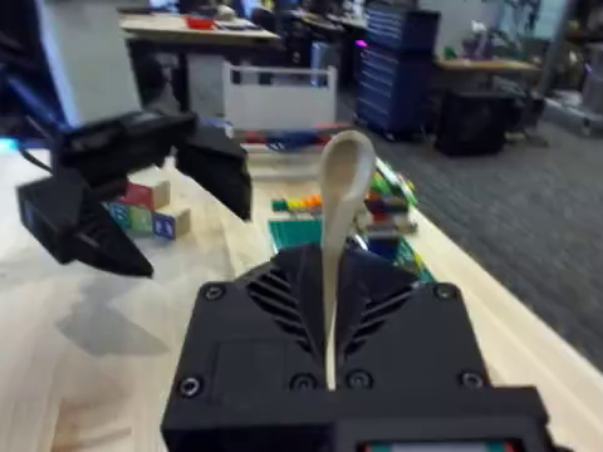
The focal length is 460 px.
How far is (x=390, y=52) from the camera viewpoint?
351.0 cm

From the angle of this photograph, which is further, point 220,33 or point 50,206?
point 220,33

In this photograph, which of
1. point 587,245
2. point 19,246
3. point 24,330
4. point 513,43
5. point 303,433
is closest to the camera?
point 303,433

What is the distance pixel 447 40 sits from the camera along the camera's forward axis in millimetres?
4038

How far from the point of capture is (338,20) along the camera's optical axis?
415.4cm

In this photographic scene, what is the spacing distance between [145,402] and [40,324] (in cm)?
13.2

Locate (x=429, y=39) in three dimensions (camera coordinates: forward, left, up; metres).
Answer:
(3.472, -0.983, 1.440)

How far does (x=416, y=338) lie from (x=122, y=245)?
0.260 m

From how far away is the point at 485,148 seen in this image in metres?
3.674

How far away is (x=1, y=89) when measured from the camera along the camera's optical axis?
1.387 feet

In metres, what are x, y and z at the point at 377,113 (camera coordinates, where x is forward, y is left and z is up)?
(3.831, -0.642, 0.949)

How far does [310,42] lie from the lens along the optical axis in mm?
3975

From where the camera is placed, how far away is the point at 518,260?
2.206 metres

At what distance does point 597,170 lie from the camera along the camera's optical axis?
11.373 feet

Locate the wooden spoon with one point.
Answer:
[341,176]

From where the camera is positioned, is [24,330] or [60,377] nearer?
[60,377]

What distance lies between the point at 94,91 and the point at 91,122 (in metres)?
0.025

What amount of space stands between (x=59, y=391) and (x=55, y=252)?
0.097m
